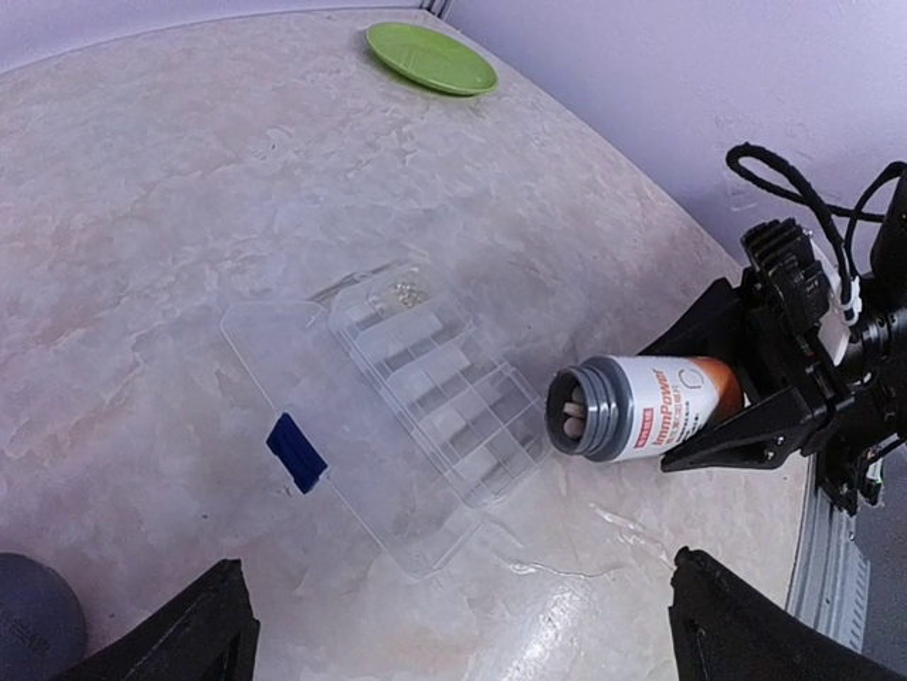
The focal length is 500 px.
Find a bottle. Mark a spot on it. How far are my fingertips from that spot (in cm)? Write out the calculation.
Where the fingertips would meet: pixel (461, 589), depth ≈ 9.4 cm
Bottle: pixel (612, 407), depth ≈ 21.4 cm
Ahead = object depth − fingertip depth = 21.4 − 9.4 = 12.0 cm
Right of the fingertips ≈ 6.9 cm
Down from the fingertips ≈ -2.1 cm
Total distance = √(ahead² + right² + down²) = √(12.0² + 6.9² + (-2.1)²) = 14.0 cm
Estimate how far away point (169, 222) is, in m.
0.24
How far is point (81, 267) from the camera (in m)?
0.20
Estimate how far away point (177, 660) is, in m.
0.06
